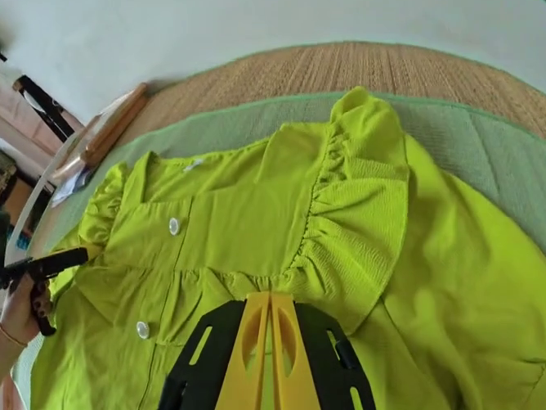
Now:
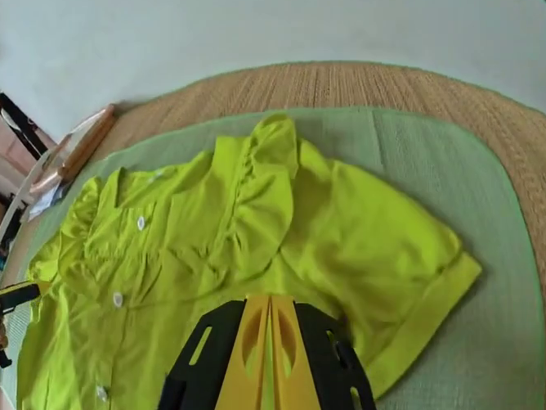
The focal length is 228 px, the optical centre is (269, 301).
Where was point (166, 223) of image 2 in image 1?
[207, 230]
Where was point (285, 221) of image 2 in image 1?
[391, 255]
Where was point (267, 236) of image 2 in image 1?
[362, 274]
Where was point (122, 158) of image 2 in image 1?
[152, 141]
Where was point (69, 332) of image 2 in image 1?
[85, 354]
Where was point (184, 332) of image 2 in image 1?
hidden
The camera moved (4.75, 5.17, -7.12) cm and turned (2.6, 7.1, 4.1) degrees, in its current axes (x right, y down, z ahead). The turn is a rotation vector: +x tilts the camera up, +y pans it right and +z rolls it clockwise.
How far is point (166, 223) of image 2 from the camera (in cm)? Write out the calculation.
In image 1: (207, 230)
Lens distortion: too large to triangulate
Depth by eye ≈ 28.8 cm
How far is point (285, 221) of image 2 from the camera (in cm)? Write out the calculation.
In image 1: (391, 255)
Lens distortion: too large to triangulate
Depth by eye ≈ 22.8 cm
